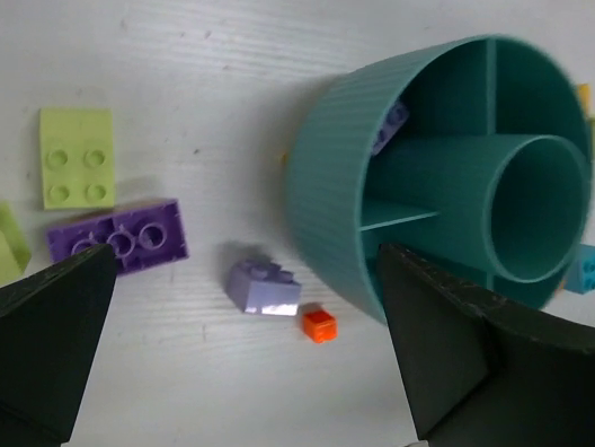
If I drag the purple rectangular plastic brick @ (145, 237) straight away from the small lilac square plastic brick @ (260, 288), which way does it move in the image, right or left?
Left
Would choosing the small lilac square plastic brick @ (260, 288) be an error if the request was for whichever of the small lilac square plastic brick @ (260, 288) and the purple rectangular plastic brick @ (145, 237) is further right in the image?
No
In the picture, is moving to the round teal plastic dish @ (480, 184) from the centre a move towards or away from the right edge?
Towards
